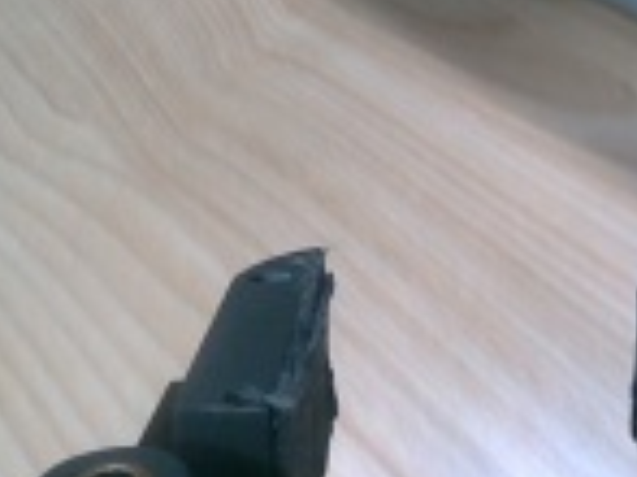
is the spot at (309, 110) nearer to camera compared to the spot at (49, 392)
nope
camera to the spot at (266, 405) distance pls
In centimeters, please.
roughly 7.3 centimeters
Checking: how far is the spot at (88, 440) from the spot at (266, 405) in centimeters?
roughly 13.1 centimeters
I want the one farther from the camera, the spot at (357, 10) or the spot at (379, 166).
the spot at (357, 10)
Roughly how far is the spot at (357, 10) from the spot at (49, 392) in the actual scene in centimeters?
roughly 12.6 centimeters
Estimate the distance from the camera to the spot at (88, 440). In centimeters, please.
roughly 19.4 centimeters
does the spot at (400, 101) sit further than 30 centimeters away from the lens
nope
